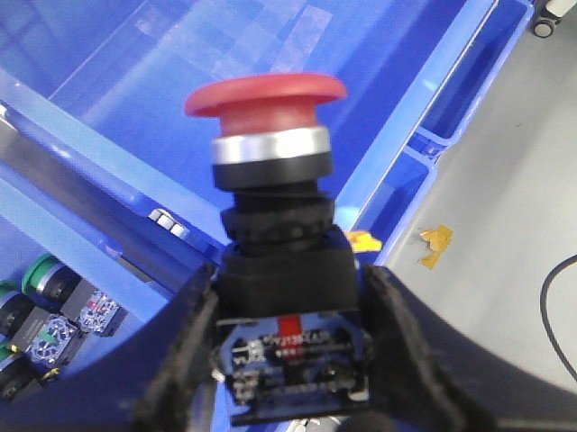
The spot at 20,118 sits 270 millimeters from the camera.
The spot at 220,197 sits 405 millimeters from the camera.
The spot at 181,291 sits 107 millimeters from the camera.
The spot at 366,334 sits 111 millimeters from the camera.
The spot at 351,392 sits 111 millimeters from the camera.
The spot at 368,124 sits 437 millimeters from the camera.
